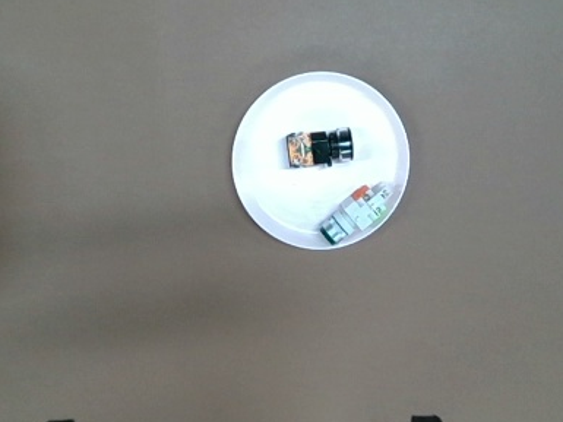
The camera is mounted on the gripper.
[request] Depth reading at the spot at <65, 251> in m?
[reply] 0.621 metres
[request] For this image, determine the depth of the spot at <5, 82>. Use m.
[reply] 0.590 metres
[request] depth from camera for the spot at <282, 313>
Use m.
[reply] 0.634 metres
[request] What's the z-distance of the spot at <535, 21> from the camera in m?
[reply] 0.582 metres
